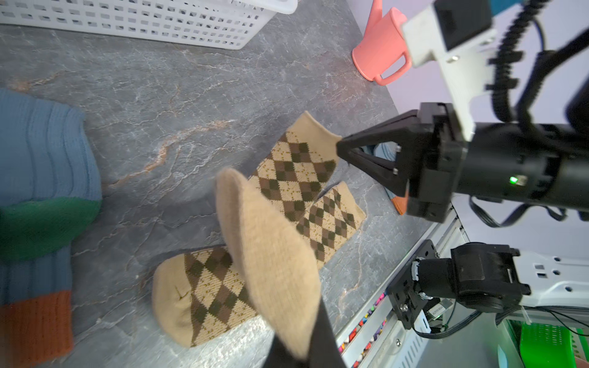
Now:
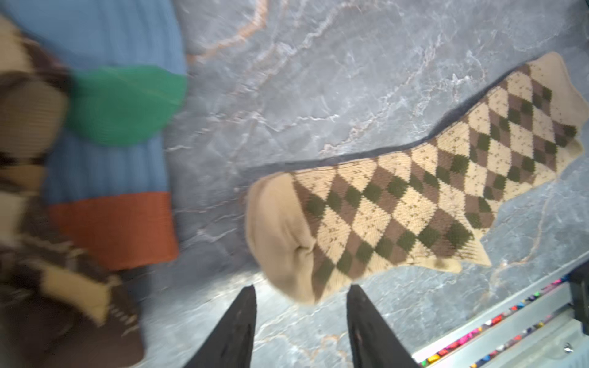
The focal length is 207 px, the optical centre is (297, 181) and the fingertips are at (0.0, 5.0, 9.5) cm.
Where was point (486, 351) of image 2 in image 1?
[350, 364]
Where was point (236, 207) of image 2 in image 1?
[136, 291]
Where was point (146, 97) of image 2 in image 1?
[66, 219]
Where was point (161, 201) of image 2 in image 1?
[63, 300]
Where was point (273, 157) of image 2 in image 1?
[169, 246]
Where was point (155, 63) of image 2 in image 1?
[76, 195]
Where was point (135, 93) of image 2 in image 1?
[56, 217]
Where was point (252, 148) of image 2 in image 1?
[152, 243]
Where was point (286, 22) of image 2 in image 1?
[180, 160]
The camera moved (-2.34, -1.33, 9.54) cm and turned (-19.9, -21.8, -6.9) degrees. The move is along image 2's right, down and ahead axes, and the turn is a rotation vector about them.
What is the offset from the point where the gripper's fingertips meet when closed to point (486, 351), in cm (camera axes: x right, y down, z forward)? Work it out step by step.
Match in image 1: (350, 364)
Lens distortion: small
Without the rotation = (350, 364) rotated by (19.9, 21.8, 6.9) degrees = (406, 287)
Disparity in x = 406 - 486 = -80 px
Pixels from centre = 406 - 297 = 109 px
Depth = (focal length × move right - pixels from centre × move ahead) / disparity = (207 × (-2.34) - 109 × 9.54) / (-80) = (-484.38 - 1039.86) / (-80) = -1524.24 / (-80) = 19.1 cm
Right of the camera ≈ 17.5 cm
Down from the camera ≈ 14.8 cm
From the fingertips = (right, down, depth) - fingertips = (17.5, 14.8, 19.1) - (0.0, 5.0, 9.5) = (17.5, 9.8, 9.6) cm
Between the fingers? no
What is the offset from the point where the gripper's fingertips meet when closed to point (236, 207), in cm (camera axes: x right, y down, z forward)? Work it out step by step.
Match in image 1: (136, 291)
Lens distortion: small, but non-square pixels can throw off triangulation
Depth by eye ≈ 13.8 cm
Right of the camera = (x - centre x) × depth / focal length = (236 - 297) × 13.8 / 207 = -4.1 cm
Down from the camera = (y - centre y) × depth / focal length = (207 - 181) × 13.8 / 207 = 1.7 cm
From the fingertips = (right, down, depth) - fingertips = (-4.1, 1.7, 13.8) - (0.0, 5.0, 9.5) = (-4.1, -3.3, 4.3) cm
Between the fingers? no
